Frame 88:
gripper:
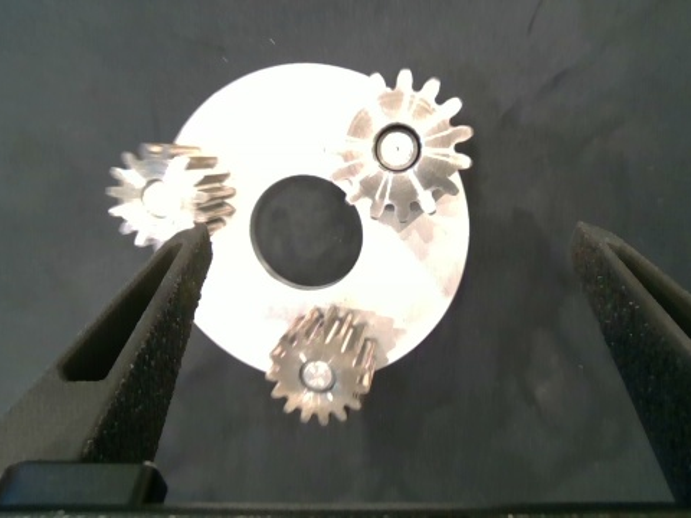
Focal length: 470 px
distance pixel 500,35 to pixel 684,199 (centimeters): 9.8
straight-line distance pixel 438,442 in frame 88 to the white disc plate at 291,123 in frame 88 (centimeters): 16.2
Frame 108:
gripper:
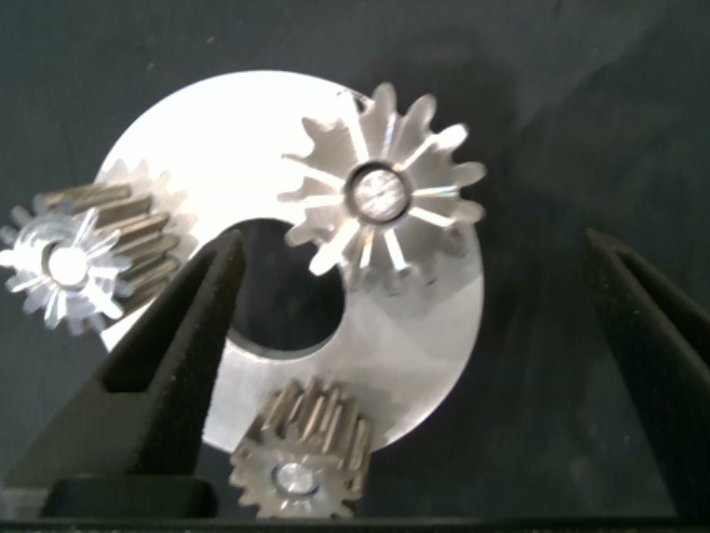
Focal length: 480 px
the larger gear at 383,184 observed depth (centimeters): 11.2
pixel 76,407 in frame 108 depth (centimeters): 7.5
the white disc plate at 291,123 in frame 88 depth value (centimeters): 19.5
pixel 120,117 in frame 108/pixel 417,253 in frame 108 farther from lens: pixel 120,117 in frame 108
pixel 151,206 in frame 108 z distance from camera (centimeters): 16.0
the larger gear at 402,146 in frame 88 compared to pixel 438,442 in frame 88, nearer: larger gear at 402,146 in frame 88
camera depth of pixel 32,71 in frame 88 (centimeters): 21.6
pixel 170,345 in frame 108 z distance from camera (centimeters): 8.9
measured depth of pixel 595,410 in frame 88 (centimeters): 20.7
